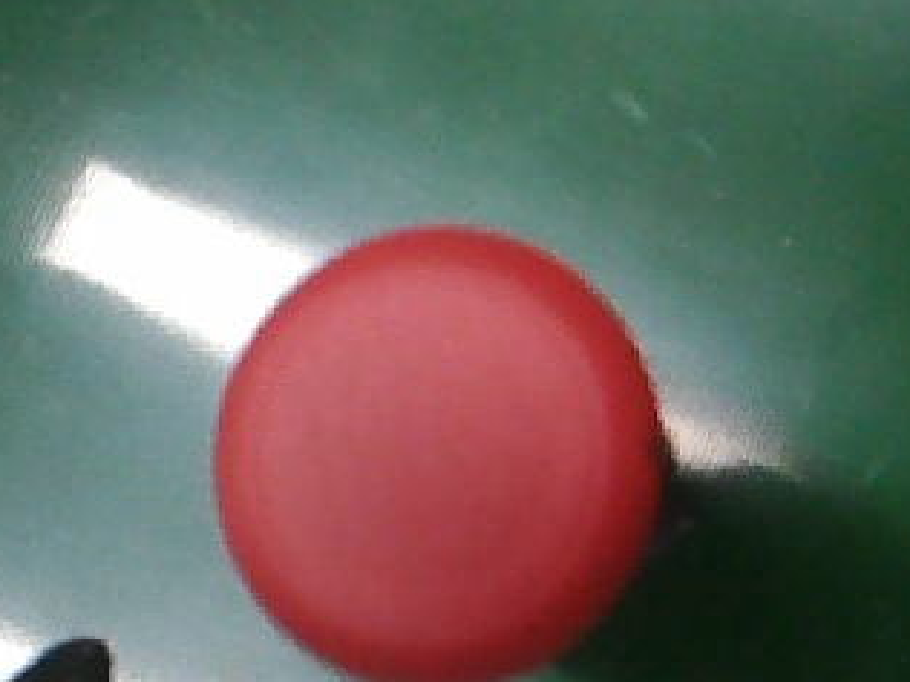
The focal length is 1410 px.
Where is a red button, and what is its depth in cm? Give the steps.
Pixel: (442, 458)
Endpoints: (279, 621), (601, 300)
Apparent size = √((601 − 279)² + (621 − 300)²) = 455 px
Physical size ≈ 3.0 cm
Depth = focal length × physical size / apparent size = 1410 × 3.0 / 455 = 9.3 cm
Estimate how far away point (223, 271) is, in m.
0.20
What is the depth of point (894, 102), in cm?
19.3
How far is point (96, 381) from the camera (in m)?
0.20
